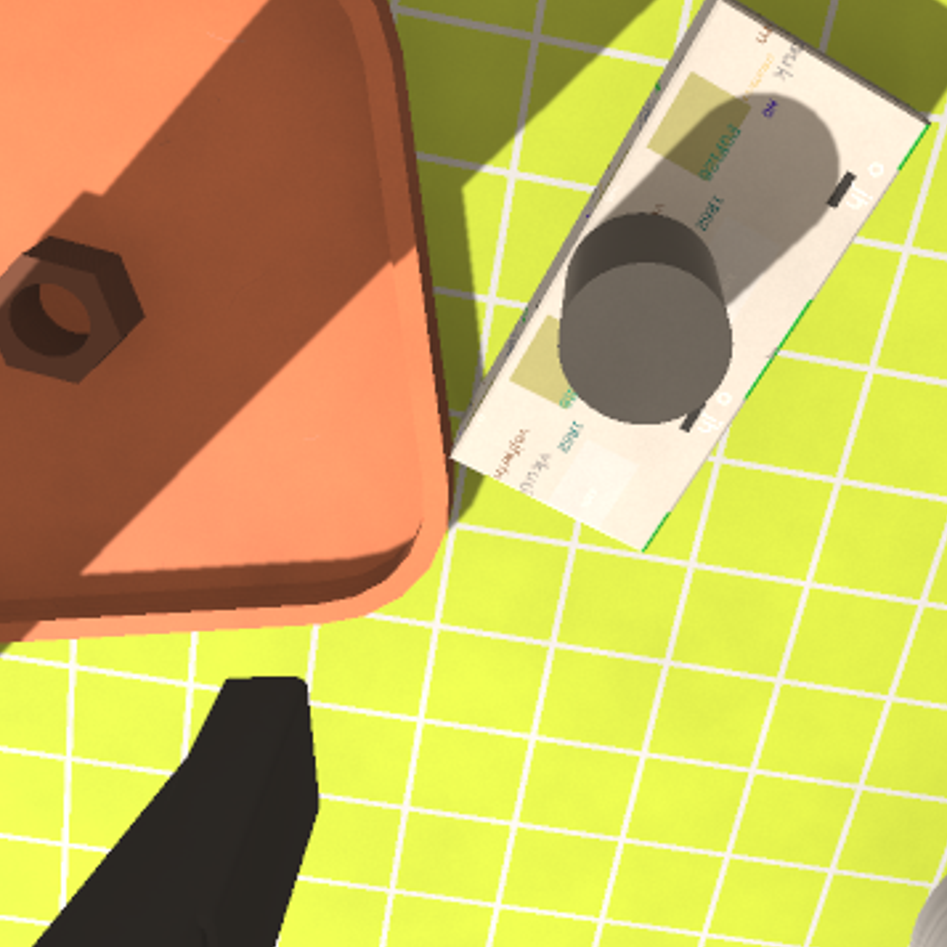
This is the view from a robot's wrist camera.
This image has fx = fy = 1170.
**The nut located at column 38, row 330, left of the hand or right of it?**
left

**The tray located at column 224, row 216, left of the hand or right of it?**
left

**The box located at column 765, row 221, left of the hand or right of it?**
right

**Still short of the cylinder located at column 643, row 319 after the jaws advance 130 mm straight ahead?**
no

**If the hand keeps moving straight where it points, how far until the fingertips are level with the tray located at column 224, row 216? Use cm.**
15.1 cm

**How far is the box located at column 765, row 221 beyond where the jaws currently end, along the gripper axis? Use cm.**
13.2 cm

